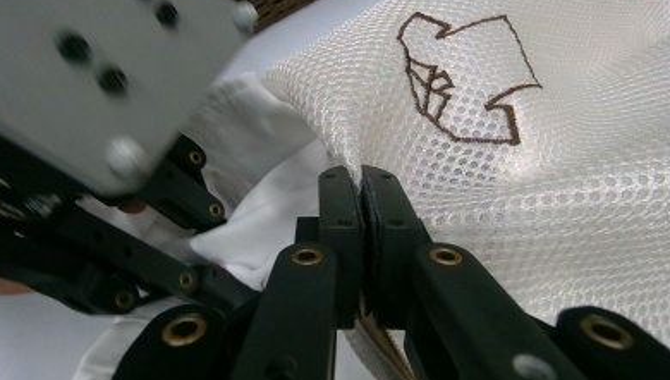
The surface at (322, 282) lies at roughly 6 centimeters from the camera.
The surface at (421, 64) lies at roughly 18 centimeters from the camera.
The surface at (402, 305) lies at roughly 8 centimeters from the camera.
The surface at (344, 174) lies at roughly 12 centimeters from the camera.
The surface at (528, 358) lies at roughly 5 centimeters from the camera.
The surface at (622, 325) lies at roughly 6 centimeters from the camera.
